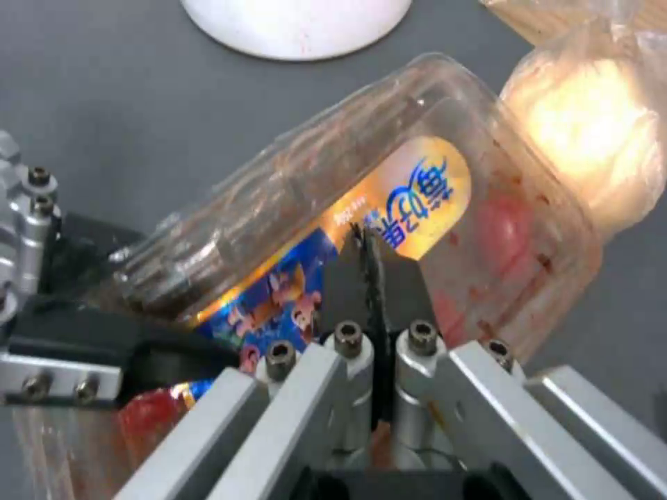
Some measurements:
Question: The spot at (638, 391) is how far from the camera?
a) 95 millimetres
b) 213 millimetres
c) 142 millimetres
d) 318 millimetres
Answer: c)

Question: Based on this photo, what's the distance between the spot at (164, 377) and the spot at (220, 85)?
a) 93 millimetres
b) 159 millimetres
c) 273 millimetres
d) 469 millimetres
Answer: b)

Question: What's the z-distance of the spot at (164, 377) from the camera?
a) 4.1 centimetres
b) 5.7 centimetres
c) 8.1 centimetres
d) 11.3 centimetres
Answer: d)

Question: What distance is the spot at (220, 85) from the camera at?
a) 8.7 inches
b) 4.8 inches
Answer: a)

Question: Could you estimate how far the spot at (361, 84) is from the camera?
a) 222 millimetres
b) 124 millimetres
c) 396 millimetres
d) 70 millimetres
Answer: a)

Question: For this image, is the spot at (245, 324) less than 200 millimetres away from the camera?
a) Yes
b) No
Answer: a)

